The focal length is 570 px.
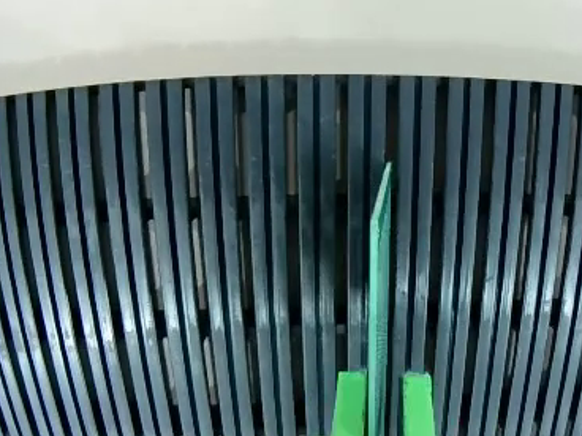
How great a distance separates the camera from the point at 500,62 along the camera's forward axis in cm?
18.9

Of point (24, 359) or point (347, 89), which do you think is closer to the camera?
point (347, 89)

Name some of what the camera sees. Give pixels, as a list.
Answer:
- upright BCB [381, 263]

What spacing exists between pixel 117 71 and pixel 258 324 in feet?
0.338

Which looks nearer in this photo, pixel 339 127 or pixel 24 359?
pixel 339 127

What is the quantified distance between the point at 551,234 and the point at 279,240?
0.310 feet

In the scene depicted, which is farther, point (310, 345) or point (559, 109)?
point (310, 345)

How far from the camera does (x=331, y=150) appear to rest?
0.177 metres

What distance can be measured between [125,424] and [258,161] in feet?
0.375

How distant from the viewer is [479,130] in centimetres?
17.4

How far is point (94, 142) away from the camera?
0.182 meters

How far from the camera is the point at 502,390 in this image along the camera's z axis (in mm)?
204

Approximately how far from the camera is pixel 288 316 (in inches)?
7.57

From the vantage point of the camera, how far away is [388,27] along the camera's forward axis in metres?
0.188

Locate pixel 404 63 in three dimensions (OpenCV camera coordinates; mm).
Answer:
(38, -54, 191)

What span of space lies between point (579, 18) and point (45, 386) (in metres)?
0.248

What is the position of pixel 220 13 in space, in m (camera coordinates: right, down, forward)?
(-0.026, -0.071, 0.188)

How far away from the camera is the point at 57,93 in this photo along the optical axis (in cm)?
17.5
